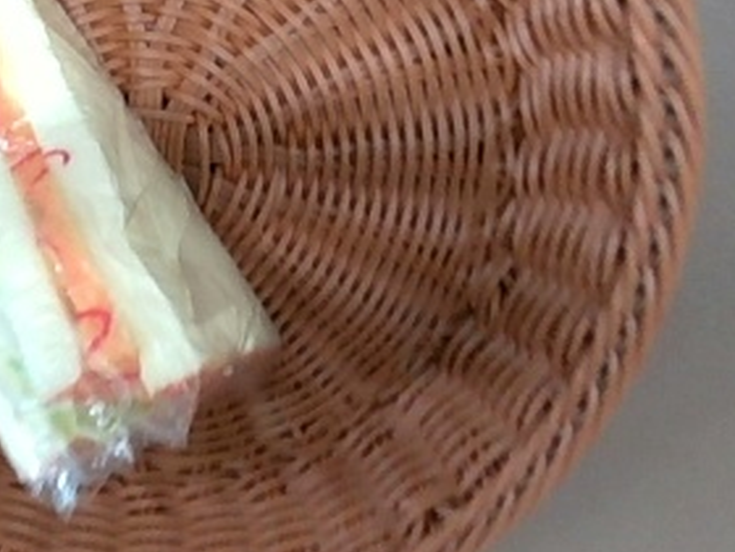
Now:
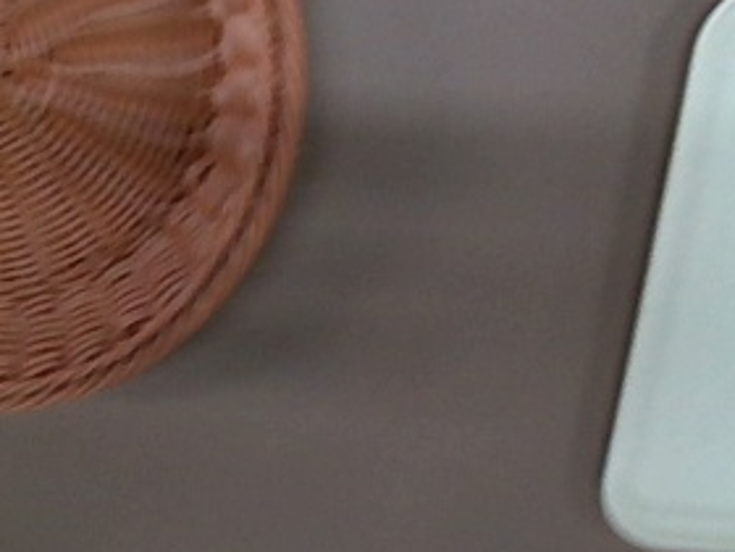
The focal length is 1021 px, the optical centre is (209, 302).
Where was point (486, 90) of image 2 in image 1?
out of view
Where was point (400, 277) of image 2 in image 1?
out of view
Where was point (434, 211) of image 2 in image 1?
out of view
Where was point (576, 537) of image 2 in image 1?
out of view
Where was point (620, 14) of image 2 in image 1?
out of view
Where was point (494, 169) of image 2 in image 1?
out of view
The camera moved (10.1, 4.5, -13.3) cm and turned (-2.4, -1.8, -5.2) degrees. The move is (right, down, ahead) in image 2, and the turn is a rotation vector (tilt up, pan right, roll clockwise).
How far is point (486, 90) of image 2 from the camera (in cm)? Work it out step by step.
In image 1: out of view, so can't triangulate
Estimated depth ≈ 43.4 cm
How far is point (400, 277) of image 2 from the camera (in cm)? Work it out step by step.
In image 1: out of view, so can't triangulate
Estimated depth ≈ 46.4 cm
